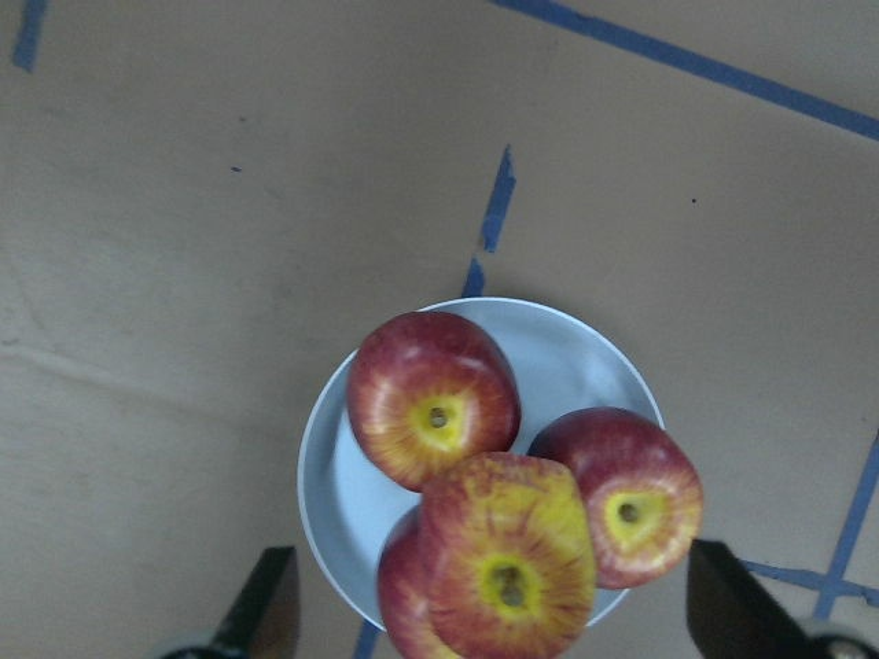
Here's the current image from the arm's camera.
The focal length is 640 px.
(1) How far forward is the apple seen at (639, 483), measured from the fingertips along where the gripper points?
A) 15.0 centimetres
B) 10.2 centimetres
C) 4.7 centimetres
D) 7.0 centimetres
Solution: B
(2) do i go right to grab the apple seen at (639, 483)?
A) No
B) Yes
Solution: B
